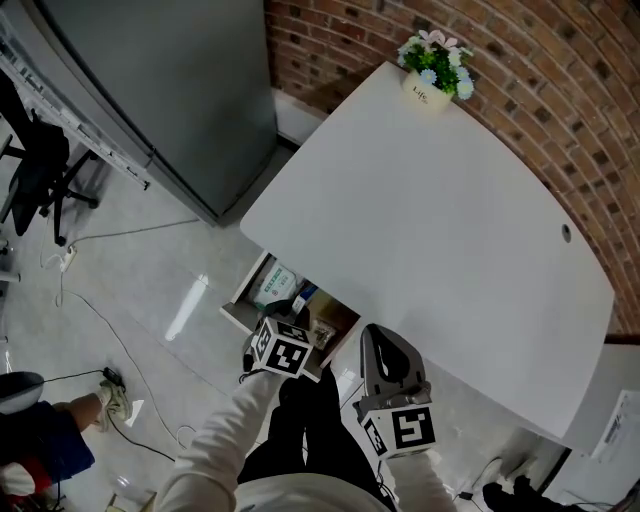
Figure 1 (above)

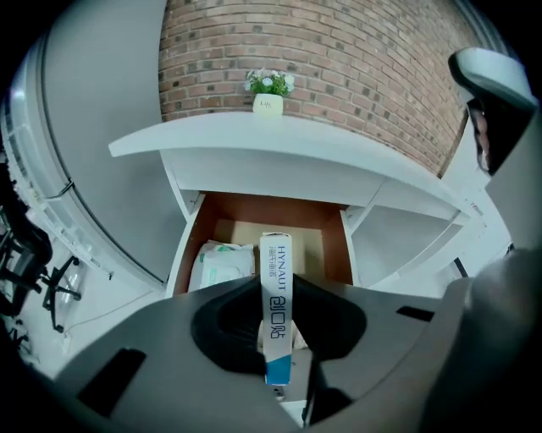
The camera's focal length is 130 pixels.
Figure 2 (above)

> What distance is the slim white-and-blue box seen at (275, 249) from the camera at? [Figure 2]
about 0.091 m
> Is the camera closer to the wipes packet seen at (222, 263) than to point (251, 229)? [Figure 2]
yes
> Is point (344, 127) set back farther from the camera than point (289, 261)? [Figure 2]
yes
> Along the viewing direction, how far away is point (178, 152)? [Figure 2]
about 0.122 m
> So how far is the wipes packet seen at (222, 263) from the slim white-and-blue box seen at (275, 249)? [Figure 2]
about 0.165 m
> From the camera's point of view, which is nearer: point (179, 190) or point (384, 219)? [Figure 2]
point (179, 190)
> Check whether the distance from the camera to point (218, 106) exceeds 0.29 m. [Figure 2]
yes
